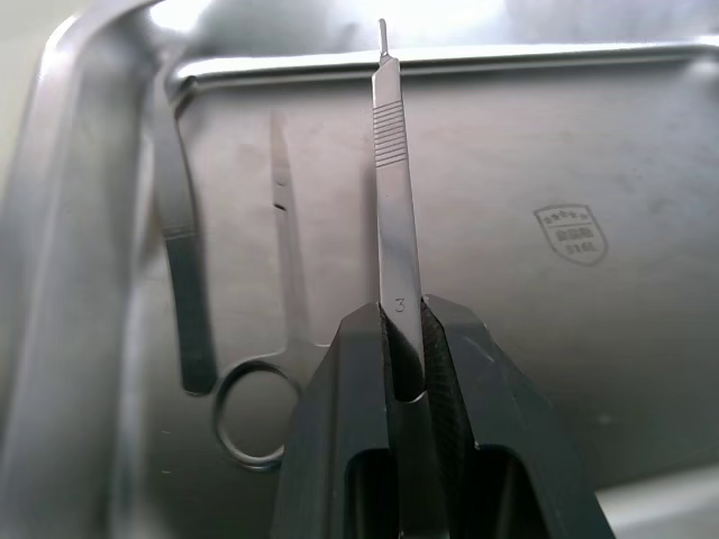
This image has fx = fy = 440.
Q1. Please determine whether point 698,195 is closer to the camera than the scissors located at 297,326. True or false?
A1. false

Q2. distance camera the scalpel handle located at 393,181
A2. around 0.110 m

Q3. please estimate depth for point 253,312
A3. around 0.124 m

